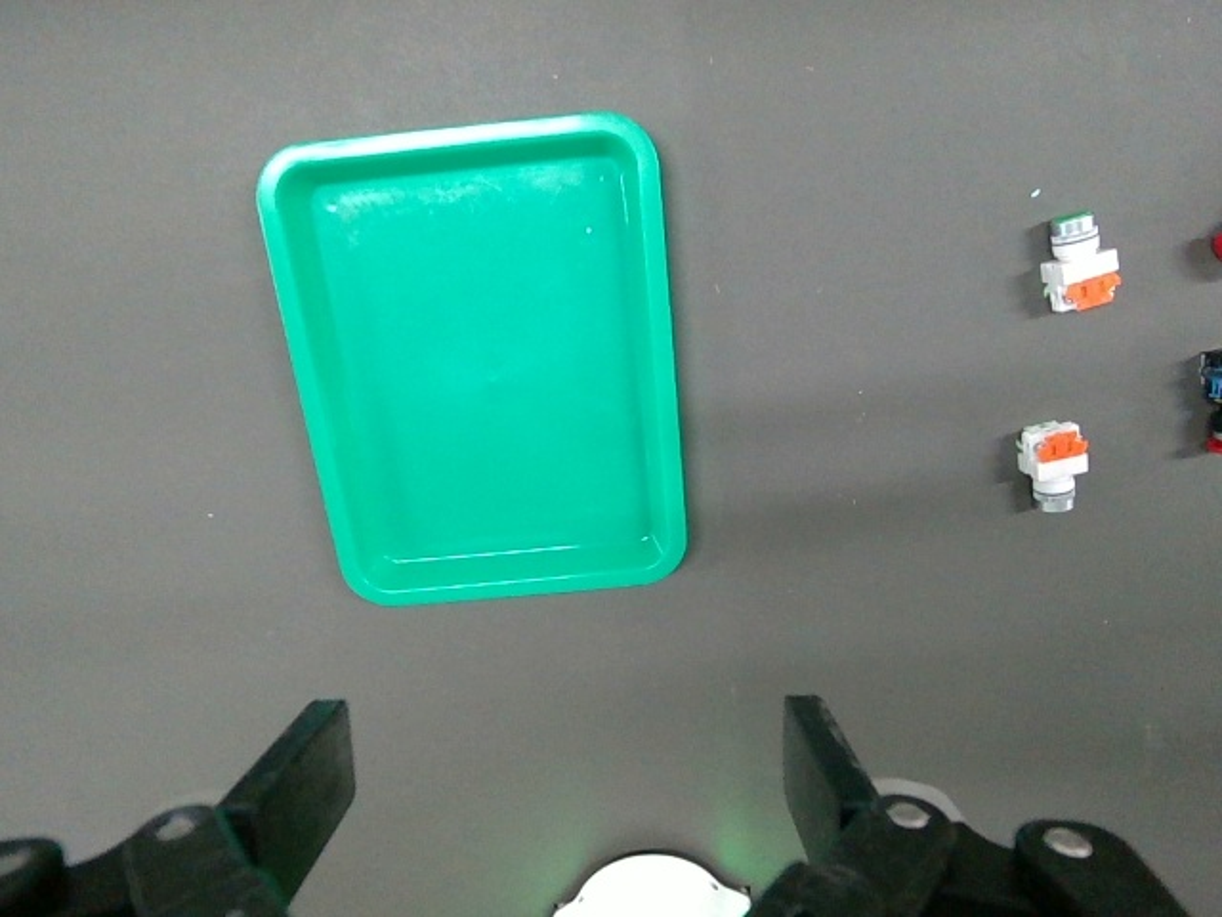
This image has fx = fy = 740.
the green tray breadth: 10 inches
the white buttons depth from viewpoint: 21 inches
